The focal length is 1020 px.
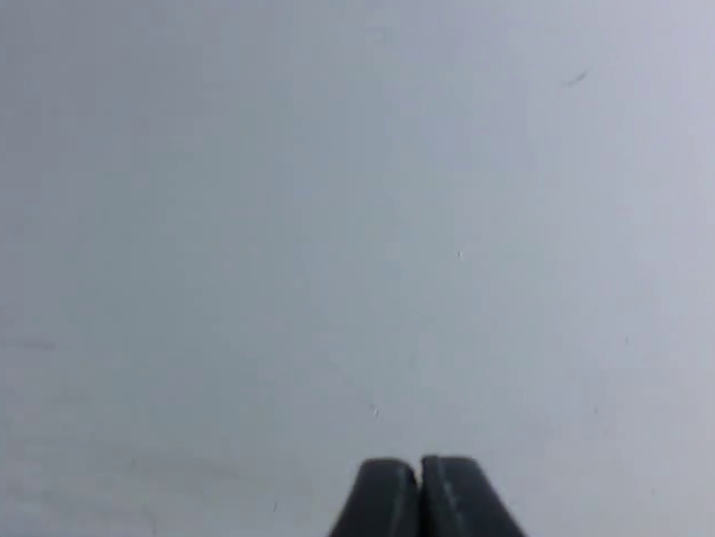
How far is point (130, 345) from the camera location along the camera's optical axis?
878 millimetres

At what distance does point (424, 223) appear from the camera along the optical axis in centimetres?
75.9

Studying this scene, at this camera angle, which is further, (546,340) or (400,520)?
(546,340)

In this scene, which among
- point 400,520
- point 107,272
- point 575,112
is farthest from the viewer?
point 107,272

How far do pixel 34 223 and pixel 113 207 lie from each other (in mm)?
78

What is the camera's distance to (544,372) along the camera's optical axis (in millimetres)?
766

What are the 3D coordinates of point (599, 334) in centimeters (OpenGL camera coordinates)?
(17.8, -4.8, -74.2)

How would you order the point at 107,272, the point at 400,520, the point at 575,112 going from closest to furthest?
the point at 400,520 < the point at 575,112 < the point at 107,272

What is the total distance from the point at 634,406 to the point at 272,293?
0.294m

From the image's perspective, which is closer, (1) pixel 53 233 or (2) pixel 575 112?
(2) pixel 575 112

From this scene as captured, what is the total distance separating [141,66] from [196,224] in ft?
0.421

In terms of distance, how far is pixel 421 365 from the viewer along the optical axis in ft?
2.620

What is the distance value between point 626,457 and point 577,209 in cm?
19.8

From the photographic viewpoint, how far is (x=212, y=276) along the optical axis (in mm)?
830

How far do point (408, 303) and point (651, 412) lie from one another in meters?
0.199

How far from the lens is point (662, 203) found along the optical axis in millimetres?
701

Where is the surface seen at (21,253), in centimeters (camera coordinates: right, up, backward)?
(-28.5, 1.3, -87.5)

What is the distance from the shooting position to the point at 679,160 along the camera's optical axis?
0.690 meters

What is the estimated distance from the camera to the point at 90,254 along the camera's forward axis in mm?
857

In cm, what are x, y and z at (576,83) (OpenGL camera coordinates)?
(15.0, 12.7, -69.6)

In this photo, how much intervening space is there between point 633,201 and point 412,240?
165 mm

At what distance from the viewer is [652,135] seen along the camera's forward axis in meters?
0.691
